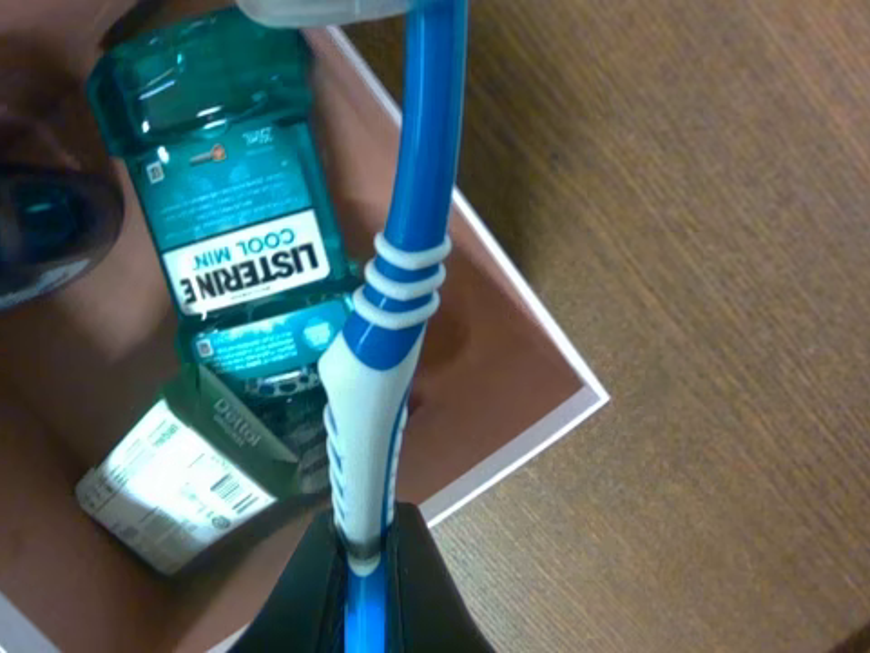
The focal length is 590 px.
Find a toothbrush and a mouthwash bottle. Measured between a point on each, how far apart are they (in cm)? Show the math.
Toothbrush: at (368, 360), depth ≈ 7.9 cm
Mouthwash bottle: at (200, 89), depth ≈ 19.8 cm
Difference in the image plane ≈ 9.9 cm
Depth difference = 19.8 − 7.9 = 11.9 cm
Distance = √(difference in the image plane² + depth difference²) = √(9.9² + 11.9²) = 15.5 cm
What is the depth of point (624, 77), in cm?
22.9
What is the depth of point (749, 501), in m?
0.262
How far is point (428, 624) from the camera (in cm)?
6.0
